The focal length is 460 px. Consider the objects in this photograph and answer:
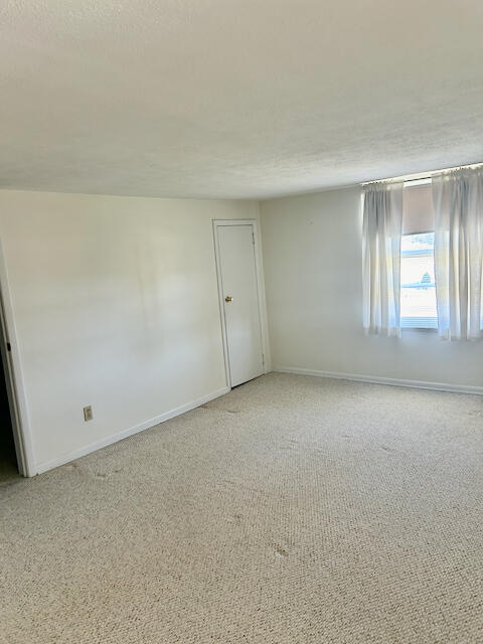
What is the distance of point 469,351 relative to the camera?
463 cm

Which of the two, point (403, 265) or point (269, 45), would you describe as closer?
point (269, 45)

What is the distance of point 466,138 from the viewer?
2.99 meters

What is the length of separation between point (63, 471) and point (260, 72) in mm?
3250

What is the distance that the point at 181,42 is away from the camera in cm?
137

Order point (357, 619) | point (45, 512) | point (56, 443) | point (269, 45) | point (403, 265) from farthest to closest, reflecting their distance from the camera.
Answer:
point (403, 265) > point (56, 443) > point (45, 512) > point (357, 619) > point (269, 45)

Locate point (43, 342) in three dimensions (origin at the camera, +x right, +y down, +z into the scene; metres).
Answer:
(-1.57, 0.16, 3.67)

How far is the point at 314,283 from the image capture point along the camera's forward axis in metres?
5.59

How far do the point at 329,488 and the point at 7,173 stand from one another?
9.55 ft

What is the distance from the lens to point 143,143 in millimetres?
2447

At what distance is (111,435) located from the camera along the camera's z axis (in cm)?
418

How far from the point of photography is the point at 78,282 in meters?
3.92

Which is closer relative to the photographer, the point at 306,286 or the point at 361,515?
the point at 361,515

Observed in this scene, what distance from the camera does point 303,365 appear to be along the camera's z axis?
5.89 m

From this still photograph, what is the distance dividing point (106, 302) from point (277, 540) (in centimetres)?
252

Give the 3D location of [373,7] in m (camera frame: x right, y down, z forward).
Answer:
(0.36, -0.86, 1.26)

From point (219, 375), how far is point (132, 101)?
3.84 m

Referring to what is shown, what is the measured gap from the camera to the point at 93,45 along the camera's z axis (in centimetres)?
135

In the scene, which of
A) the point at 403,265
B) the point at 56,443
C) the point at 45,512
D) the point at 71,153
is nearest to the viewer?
the point at 71,153

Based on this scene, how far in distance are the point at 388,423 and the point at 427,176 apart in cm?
244

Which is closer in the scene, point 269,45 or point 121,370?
point 269,45

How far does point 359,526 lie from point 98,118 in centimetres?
251

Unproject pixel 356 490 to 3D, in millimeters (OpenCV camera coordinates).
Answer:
(758, 1109, 3047)
